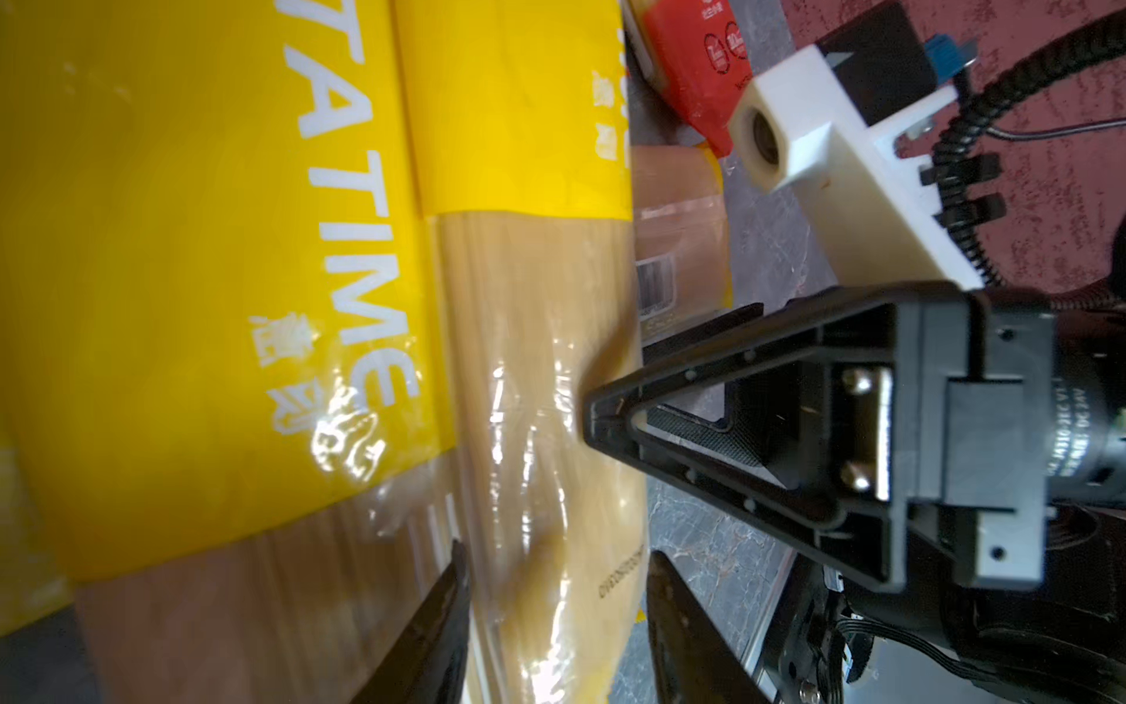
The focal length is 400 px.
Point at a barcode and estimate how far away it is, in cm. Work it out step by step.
Location: (658, 267)
Edges: (654, 257), (658, 313)
Span in pixels = sqrt((658 - 654)^2 + (313 - 257)^2) = 56 px
True span: about 2.4 cm
Depth = focal length * true span / span in pixels = 400 * 2.4 / 56 = 17.1 cm
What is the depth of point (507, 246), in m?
0.100
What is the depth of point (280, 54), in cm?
7.4
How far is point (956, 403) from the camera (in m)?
0.086
